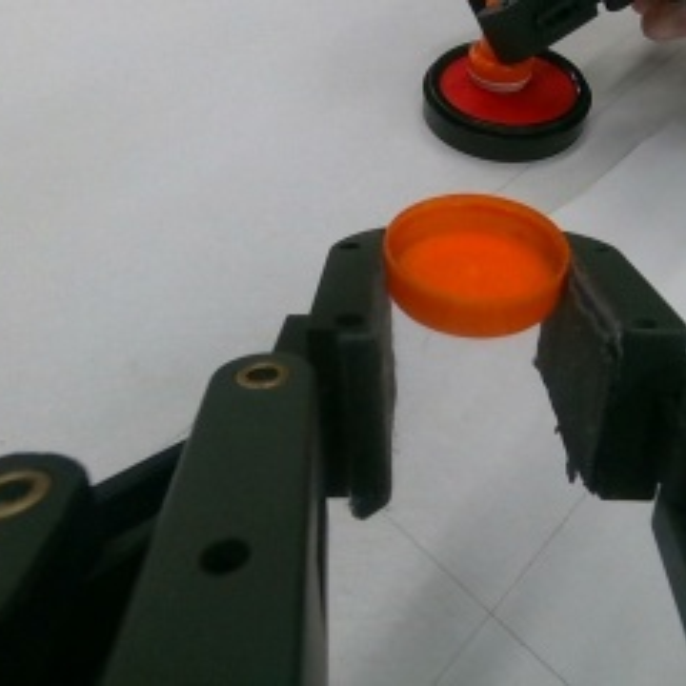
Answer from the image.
Prompt: Let me know the depth of the squat black container. Round it.
Response: ~25 cm

Prompt: Would the small orange cap make it through a 1 cm-wide passage? Yes or no?
Response: no

